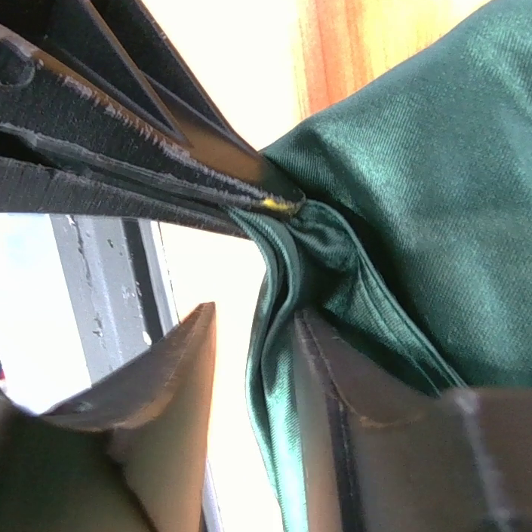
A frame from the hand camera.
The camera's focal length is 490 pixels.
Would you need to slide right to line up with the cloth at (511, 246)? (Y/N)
Y
